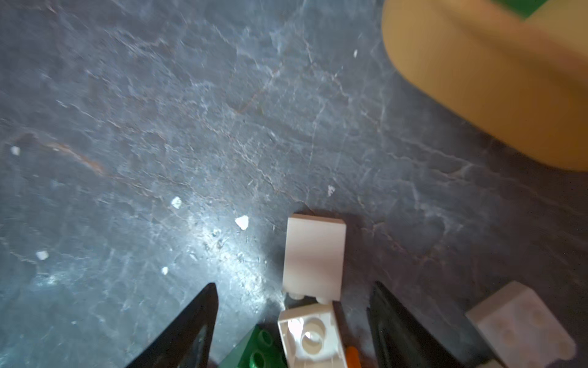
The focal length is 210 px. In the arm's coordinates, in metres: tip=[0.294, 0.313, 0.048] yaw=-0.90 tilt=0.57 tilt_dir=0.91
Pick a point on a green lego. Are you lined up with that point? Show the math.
Green lego: at (256, 353)
Spot straight below the gripper: (296, 282)
Gap right in the picture ≈ -0.021 m
Gap up in the picture ≈ -0.034 m
Picture right, in the arm's axes = (cos(yaw), sin(yaw)) = (cos(-0.90), sin(-0.90)) = (0.622, -0.783)
Picture up, in the arm's axes = (-sin(yaw), cos(yaw)) = (0.783, 0.622)
Move = gap right × picture right + gap up × picture up = -0.021 × (0.622, -0.783) + (-0.034) × (0.783, 0.622) = (-0.040, -0.005) m
Target = tip + move = (0.294, 0.313) + (-0.040, -0.005) = (0.254, 0.308) m
Length of the move = √((-0.040)² + (-0.005)²) = 0.040 m
Lined up (within 0.02 m)? 0.040 ≥ 0.02, so no
